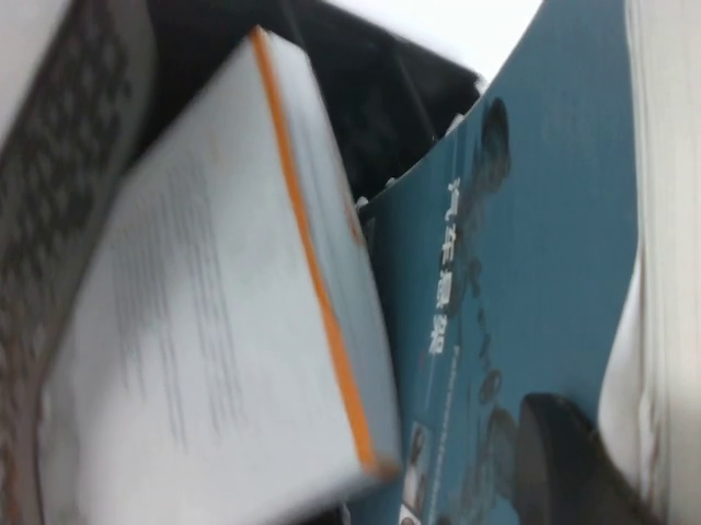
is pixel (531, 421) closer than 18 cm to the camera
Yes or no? Yes.
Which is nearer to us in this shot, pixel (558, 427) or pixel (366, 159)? Pixel (558, 427).
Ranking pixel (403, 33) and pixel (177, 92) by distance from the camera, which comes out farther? Pixel (403, 33).
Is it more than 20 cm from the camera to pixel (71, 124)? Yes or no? Yes.
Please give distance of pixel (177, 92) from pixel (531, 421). 24.9 cm.
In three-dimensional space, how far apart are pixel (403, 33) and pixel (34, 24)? 20.7 cm.
